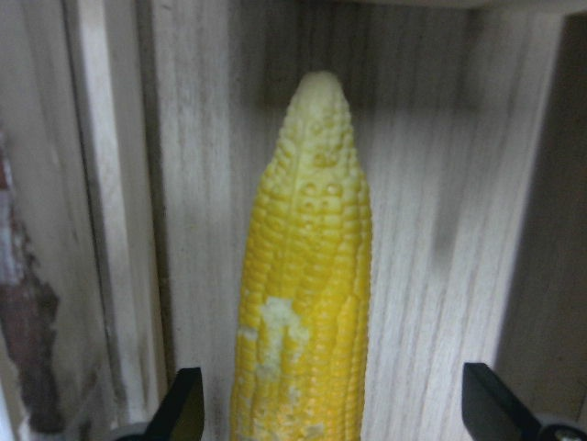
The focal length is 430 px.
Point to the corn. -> column 303, row 294
